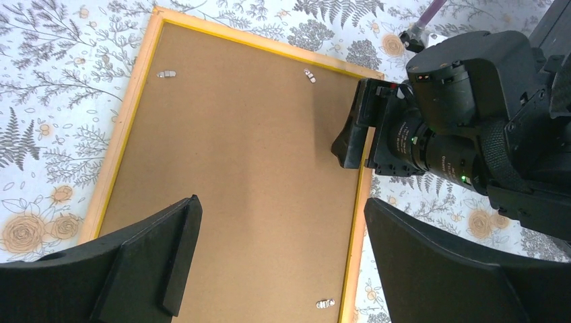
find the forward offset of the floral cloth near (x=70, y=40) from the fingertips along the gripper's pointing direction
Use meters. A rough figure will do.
0.28 meters
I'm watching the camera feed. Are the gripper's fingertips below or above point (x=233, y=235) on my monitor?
above
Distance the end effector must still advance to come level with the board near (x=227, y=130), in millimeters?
203 millimeters
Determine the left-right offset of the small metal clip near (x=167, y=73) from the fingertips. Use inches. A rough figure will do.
6 inches left
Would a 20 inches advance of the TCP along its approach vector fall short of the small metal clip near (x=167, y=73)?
nope
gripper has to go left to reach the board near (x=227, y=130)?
yep
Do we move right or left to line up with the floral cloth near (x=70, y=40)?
left
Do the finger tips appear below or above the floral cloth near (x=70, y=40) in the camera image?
below
